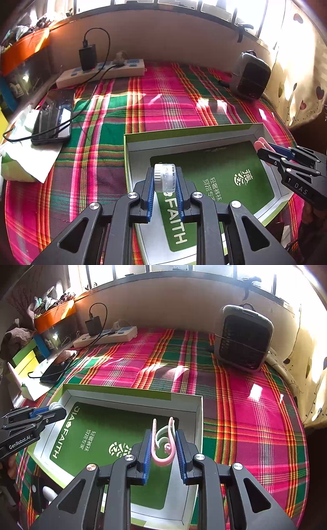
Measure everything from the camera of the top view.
| more distant: the power strip @ 118,72 or the pink clip @ 260,143 | The power strip. |
| depth margin the shallow open box @ 190,133 over the surface at 134,203 | 8.5cm. |
| proximity winner the surface at 195,125 vs the ribbed white lid @ 164,178 | The ribbed white lid @ 164,178. |
| the surface at 243,198 vs the surface at 119,93 farther | The surface at 119,93. |
| the surface at 106,38 depth estimate | 27.8cm. |
| which farther the surface at 102,233 or the surface at 215,110 | The surface at 215,110. |
